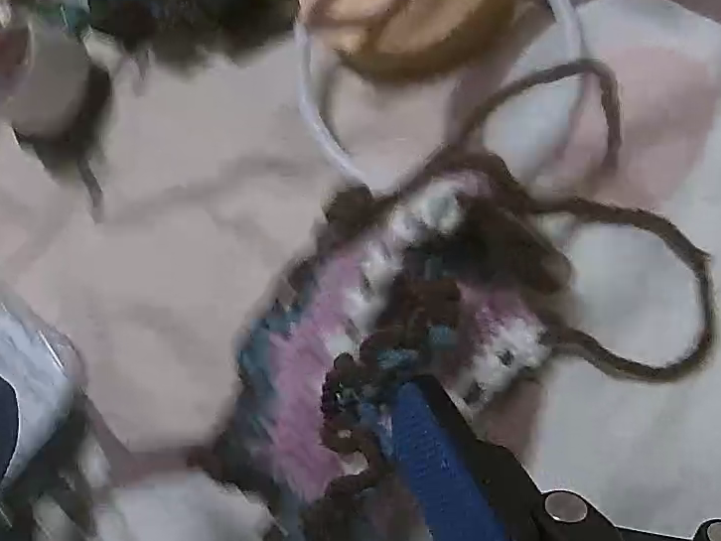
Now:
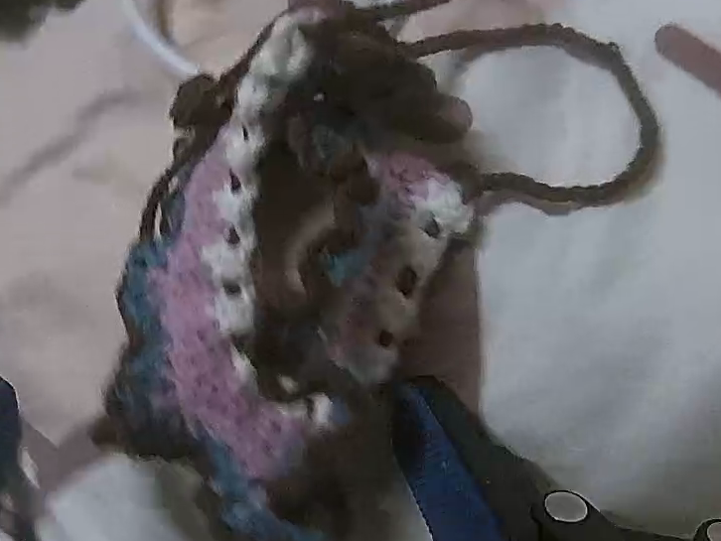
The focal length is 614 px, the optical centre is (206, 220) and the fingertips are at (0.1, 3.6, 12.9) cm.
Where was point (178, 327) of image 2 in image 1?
[286, 389]
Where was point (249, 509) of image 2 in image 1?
out of view
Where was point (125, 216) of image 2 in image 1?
[257, 277]
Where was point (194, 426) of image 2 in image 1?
[277, 473]
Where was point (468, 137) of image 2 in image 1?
[563, 294]
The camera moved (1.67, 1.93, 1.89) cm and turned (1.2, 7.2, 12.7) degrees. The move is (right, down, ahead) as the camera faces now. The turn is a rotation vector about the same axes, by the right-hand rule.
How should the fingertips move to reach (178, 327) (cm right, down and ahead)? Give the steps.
Match in image 1: (286, 389)
Lens distortion: too large to triangulate
Depth ≈ 11.9 cm
Right of the camera = (x - centre x) · depth / focal length = (178 - 206) · 11.9 / 614 = -0.5 cm
Down from the camera = (y - centre y) · depth / focal length = (327 - 220) · 11.9 / 614 = 2.1 cm
From the fingertips = (right, down, depth) - fingertips = (-0.5, 2.1, 11.9) - (0.1, 3.6, 12.9) = (-0.6, -1.5, -1.0) cm
Between the fingers? maybe
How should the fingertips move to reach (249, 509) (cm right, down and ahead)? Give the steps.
Match in image 1: out of view, so can't triangulate
Depth ≈ 11.1 cm
Right of the camera ≈ 0.9 cm
Down from the camera ≈ 5.7 cm
From the fingertips = (right, down, depth) - fingertips = (0.9, 5.7, 11.1) - (0.1, 3.6, 12.9) = (0.8, 2.1, -1.8) cm
Between the fingers? maybe
